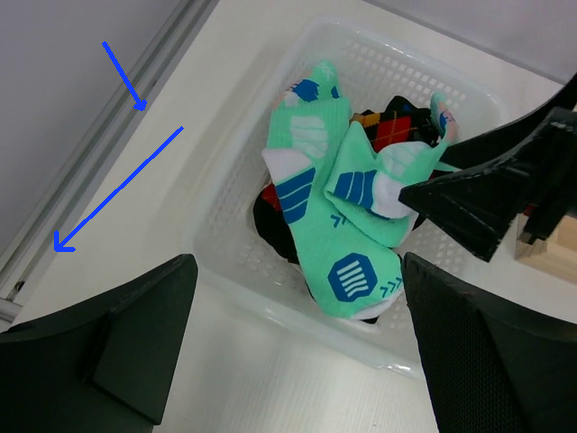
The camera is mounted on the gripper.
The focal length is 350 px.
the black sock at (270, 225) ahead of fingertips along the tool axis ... 5.7 in
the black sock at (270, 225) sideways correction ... 1.0 in left
